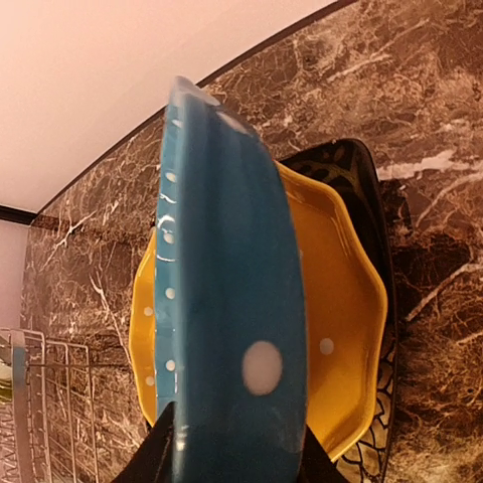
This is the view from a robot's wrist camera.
How far ahead along the tool axis is the yellow plate at <345, 296> from the TCP? Roughly is fine.
=> 6 cm
From fingertips to the blue plate at <229, 297>, what's the distance? Roughly is fine.
=> 5 cm
Which way is the yellow plate at <345, 296> from the fingertips, left or right, and how far? Roughly is fine.
=> Right: 5 cm
